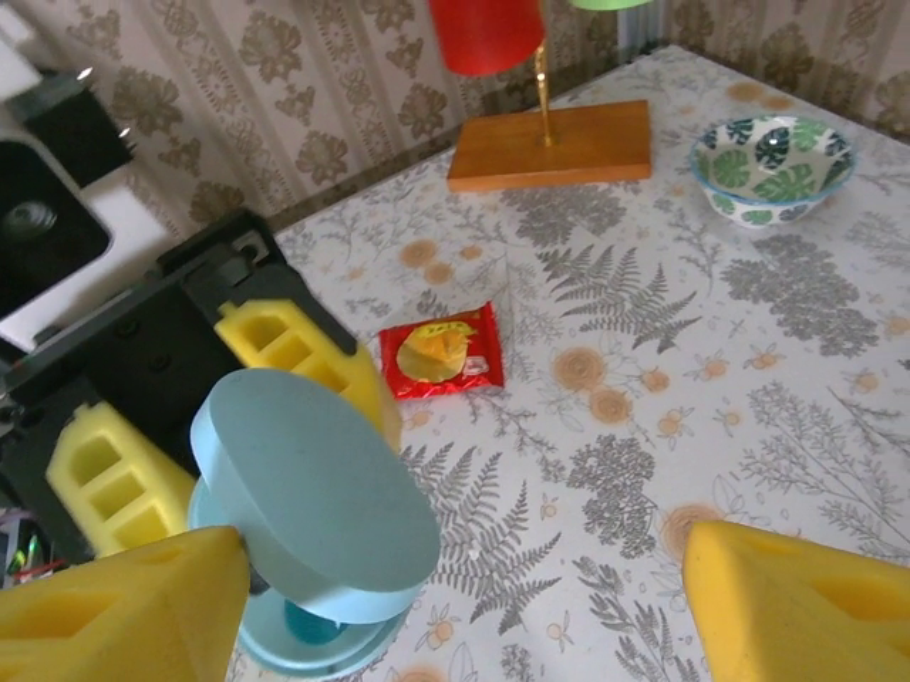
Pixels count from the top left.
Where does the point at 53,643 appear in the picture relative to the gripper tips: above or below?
below
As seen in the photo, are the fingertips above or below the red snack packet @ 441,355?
below
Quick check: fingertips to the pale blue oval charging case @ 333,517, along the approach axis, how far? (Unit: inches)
~0.3 inches
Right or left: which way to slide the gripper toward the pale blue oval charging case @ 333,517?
left
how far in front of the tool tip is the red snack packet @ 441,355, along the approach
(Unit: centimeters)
~33.7 centimeters
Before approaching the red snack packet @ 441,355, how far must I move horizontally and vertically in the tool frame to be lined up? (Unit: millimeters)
13 millimeters to the left / 132 millimeters down
